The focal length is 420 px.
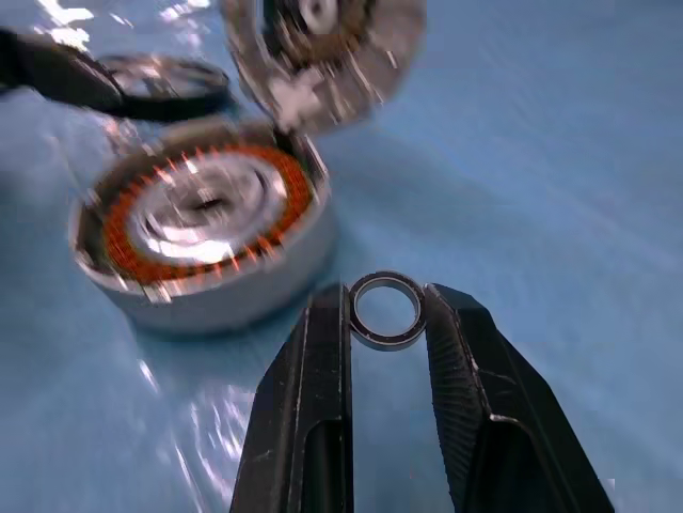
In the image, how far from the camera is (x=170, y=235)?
0.155 meters

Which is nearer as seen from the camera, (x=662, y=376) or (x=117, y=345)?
(x=662, y=376)

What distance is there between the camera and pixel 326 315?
8.0 cm

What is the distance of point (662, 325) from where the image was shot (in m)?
0.147

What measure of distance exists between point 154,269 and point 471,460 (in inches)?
4.68

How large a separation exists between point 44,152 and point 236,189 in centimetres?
17.9

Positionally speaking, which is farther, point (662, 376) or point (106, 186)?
point (106, 186)

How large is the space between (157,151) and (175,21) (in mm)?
288

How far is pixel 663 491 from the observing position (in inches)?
4.45

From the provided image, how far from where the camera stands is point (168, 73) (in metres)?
0.280

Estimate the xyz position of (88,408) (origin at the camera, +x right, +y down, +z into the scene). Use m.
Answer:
(-0.085, 0.052, 0.145)

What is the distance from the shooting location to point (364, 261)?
0.176 meters

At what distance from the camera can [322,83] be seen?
165 mm

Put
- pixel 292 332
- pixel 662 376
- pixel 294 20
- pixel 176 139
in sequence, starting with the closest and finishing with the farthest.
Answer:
1. pixel 292 332
2. pixel 662 376
3. pixel 294 20
4. pixel 176 139

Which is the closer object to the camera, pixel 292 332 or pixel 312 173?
pixel 292 332

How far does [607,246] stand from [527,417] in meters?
0.143

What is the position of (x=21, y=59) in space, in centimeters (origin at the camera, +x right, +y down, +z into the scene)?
(-14.5, -9.1, 19.5)

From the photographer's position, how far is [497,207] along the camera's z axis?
0.625 feet

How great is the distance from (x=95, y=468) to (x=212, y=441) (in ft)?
0.123

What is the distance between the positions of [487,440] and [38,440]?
0.483ft

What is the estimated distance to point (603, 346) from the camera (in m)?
0.143

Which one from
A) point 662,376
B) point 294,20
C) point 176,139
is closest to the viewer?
point 662,376

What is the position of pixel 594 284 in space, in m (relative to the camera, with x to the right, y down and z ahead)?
(0.099, 0.011, 0.160)
